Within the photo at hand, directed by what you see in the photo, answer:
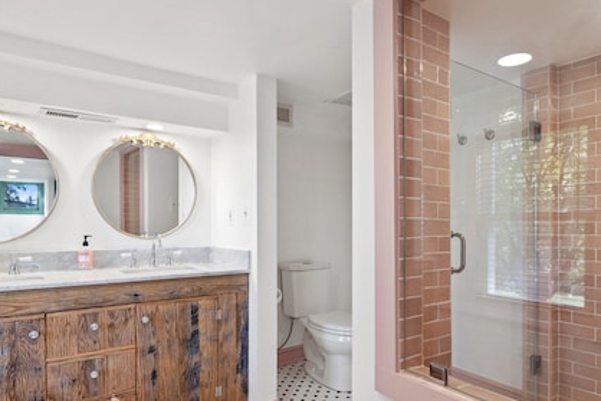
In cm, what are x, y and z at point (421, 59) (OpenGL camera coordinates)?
(49, 56, -165)

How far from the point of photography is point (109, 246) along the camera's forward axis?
2.64 metres

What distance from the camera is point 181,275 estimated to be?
2295mm

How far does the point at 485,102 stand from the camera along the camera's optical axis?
6.82ft

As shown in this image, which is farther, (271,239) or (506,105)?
(271,239)

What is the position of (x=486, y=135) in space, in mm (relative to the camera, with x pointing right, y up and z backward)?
(969, 331, -2108)

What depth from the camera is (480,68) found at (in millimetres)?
1972

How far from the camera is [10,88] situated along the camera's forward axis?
2114mm

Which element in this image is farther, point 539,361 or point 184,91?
point 184,91

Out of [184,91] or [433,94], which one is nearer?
[433,94]

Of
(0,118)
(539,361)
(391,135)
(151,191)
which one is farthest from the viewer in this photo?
(151,191)

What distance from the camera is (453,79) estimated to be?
5.93 ft

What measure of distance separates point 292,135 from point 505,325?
218 cm

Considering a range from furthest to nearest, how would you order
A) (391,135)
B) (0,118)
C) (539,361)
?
(0,118) > (539,361) > (391,135)

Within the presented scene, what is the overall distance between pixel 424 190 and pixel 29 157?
2264mm

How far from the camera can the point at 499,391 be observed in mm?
1377

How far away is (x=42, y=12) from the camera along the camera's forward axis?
5.89 ft

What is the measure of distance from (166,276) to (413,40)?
171 cm

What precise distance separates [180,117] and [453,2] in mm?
1741

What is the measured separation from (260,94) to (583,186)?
182 cm

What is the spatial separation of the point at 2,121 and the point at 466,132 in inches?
99.9

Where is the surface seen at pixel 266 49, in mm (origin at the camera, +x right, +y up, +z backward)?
(-178, 794, -2189)

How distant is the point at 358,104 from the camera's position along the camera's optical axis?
5.73ft
